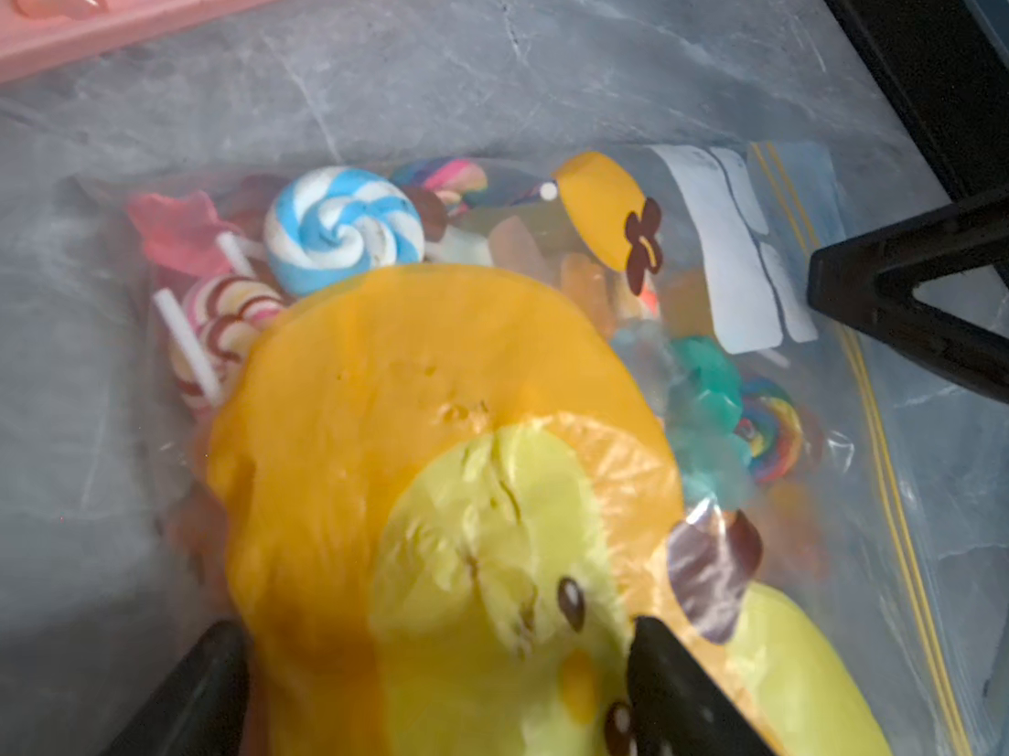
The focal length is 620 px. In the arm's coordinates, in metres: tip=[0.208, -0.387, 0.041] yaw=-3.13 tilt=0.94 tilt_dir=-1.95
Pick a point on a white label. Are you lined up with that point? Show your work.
White label: pixel (745, 308)
Spot straight below the gripper: (443, 652)
Gap right in the picture: about 0.091 m
Gap up in the picture: about 0.070 m
Picture right, in the arm's axes = (cos(yaw), sin(yaw)) = (cos(-3.13), sin(-3.13)) = (-1.000, -0.012)
Picture up, in the arm's axes = (-sin(yaw), cos(yaw)) = (0.012, -1.000)
Move = gap right * picture right + gap up * picture up = 0.091 * (-1.000, -0.012) + 0.070 * (0.012, -1.000) = (-0.090, -0.071) m
Target = tip + move = (0.208, -0.387) + (-0.090, -0.071) = (0.118, -0.458) m
Distance to move = sqrt((-0.090)^2 + (-0.071)^2) = 0.115 m
Lined up (within 0.02 m)? 0.115 >= 0.02, so no
